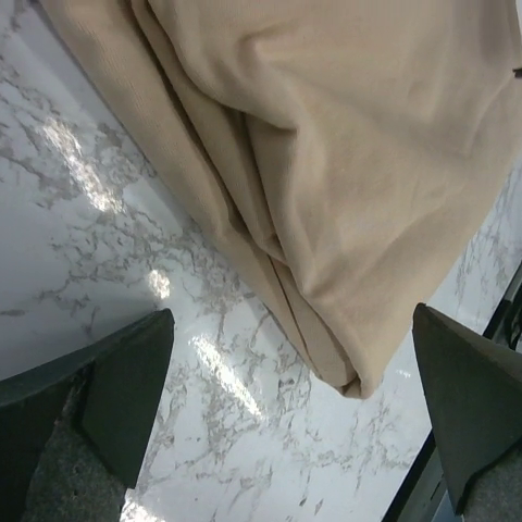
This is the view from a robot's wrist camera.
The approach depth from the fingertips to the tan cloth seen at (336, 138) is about 51 mm.
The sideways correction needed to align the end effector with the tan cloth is 17 mm right.
